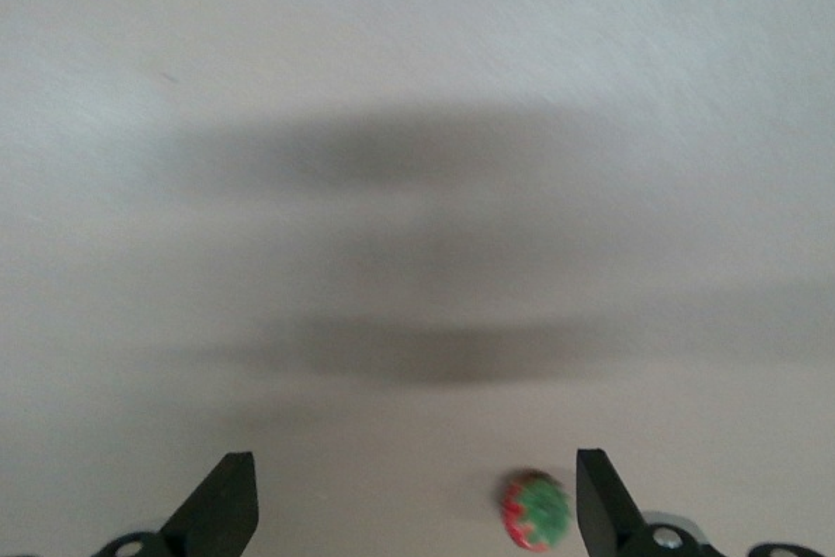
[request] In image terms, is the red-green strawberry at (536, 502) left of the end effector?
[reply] no
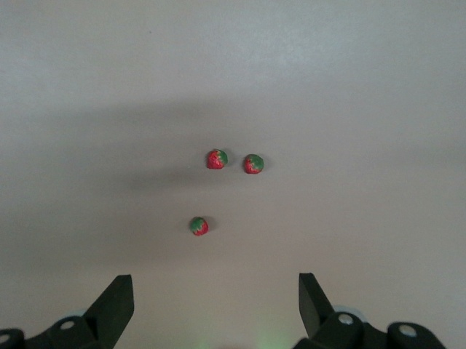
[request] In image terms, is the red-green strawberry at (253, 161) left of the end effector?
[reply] no
